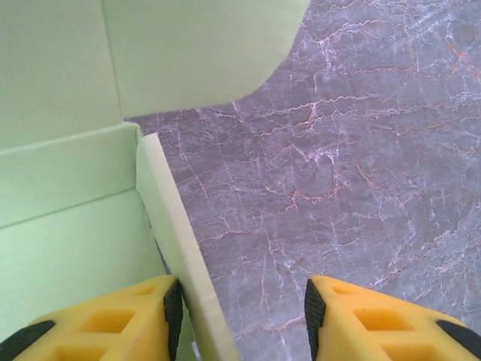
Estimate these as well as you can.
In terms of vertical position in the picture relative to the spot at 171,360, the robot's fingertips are further up.
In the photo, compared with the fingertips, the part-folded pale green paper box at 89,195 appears higher.
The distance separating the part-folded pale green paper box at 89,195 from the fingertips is 67 millimetres.
